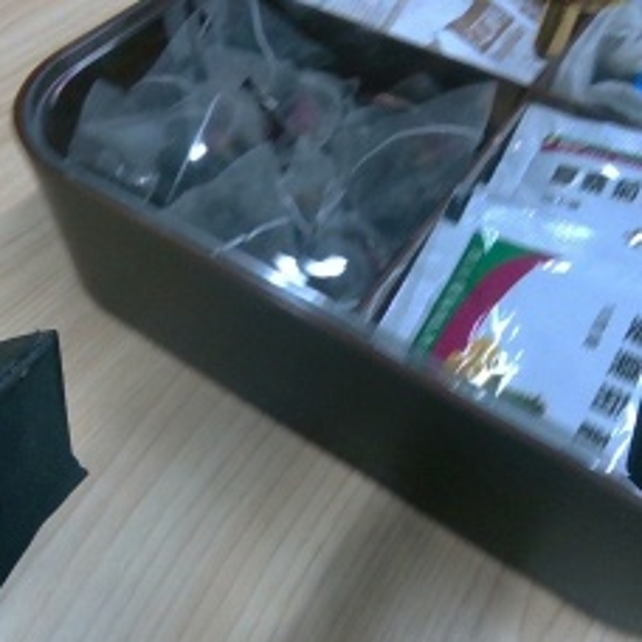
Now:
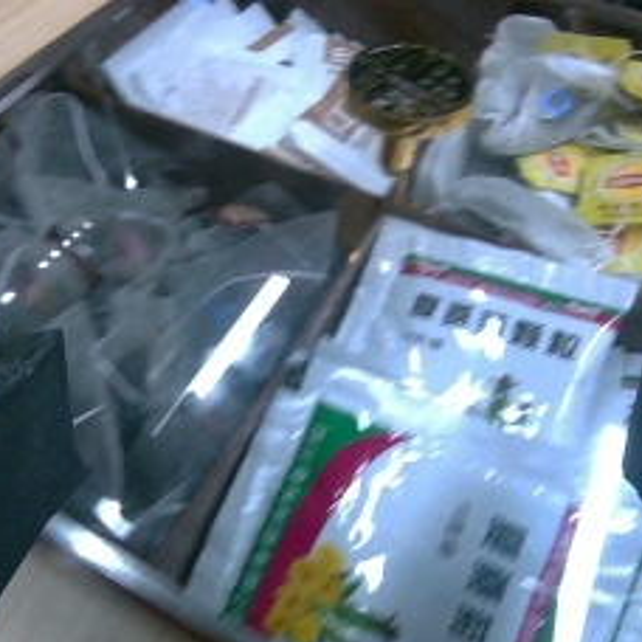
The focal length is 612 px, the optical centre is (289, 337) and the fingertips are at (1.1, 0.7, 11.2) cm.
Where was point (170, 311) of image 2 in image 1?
[335, 167]
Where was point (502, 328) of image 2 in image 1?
[637, 190]
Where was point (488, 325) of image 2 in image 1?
[624, 188]
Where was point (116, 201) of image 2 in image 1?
[289, 75]
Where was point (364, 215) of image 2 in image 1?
[511, 100]
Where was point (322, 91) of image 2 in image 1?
[462, 10]
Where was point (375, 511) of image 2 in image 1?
[525, 314]
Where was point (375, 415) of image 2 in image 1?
[527, 242]
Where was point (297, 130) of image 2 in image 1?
[444, 37]
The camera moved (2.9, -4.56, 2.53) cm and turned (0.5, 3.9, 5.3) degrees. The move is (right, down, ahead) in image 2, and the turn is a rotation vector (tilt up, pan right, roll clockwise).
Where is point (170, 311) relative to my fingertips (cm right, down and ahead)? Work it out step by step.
In image 1: (335, 167)
Lens distortion: small
With the camera's turn undone = (335, 167) rotated by (-0.5, -3.9, -5.3) degrees = (278, 171)
Shift in y = 171 - 311 = -140 px
Pixels from centre = 171 - 337 = -166 px
Depth = (focal length · move down - pixels from centre · move ahead) / shift = (612 · (-4.56) - (-166) · 2.53) / (-140) = (-2790.72 - (-419.98)) / (-140) = -2370.74 / (-140) = 16.9 cm
Right of the camera = (x - centre x) · depth / focal length = (170 - 289) · 16.9 / 612 = -3.3 cm
Down from the camera = (y - centre y) · depth / focal length = (311 - 337) · 16.9 / 612 = -0.7 cm
Offset = (right, down, depth) - fingertips = (-3.3, -0.7, 16.9) - (1.1, 0.7, 11.2) = (-4.4, -1.4, 5.7) cm
Between the fingers? no
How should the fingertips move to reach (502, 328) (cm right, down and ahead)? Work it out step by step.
In image 1: (637, 190)
Lens distortion: small
With the camera's turn undone = (637, 190) rotated by (-0.5, -3.9, -5.3) degrees = (569, 172)
Shift in y = 172 - 328 = -156 px
Pixels from centre = 172 - 337 = -165 px
Depth = (focal length · move down - pixels from centre · move ahead) / shift = (612 · (-4.56) - (-165) · 2.53) / (-156) = (-2790.72 - (-417.45)) / (-156) = -2373.27 / (-156) = 15.2 cm
Right of the camera = (x - centre x) · depth / focal length = (502 - 289) · 15.2 / 612 = 5.3 cm
Down from the camera = (y - centre y) · depth / focal length = (328 - 337) · 15.2 / 612 = -0.2 cm
Offset = (right, down, depth) - fingertips = (5.3, -0.2, 15.2) - (1.1, 0.7, 11.2) = (4.2, -0.9, 4.0) cm
Between the fingers? no
